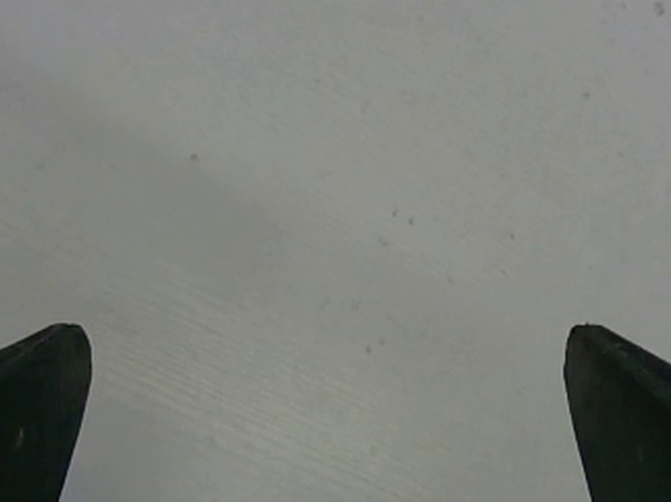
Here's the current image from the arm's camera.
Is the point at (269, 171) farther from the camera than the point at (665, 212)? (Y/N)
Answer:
N
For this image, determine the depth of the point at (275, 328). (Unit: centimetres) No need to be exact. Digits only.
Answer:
30
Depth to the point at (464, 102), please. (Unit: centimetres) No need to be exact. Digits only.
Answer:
36
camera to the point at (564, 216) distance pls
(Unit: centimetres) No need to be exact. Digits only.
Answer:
37
